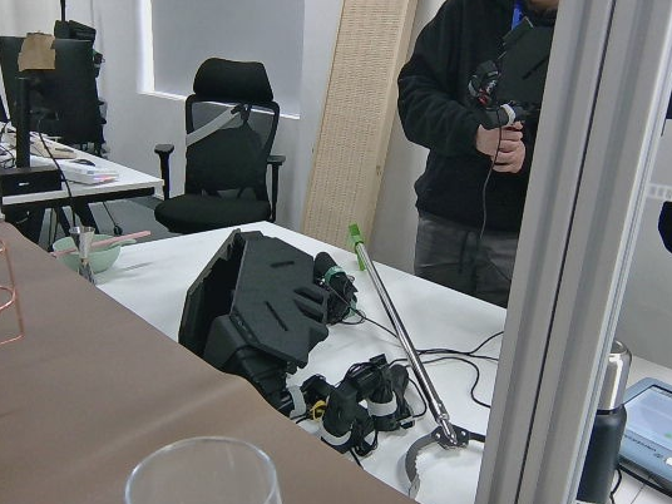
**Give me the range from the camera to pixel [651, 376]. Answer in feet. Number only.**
3.2

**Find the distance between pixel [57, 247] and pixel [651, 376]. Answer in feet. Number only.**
3.8

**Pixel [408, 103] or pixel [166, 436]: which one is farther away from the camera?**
pixel [408, 103]

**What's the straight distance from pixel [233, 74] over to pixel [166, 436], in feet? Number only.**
9.2

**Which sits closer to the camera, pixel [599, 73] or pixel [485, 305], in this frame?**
pixel [599, 73]

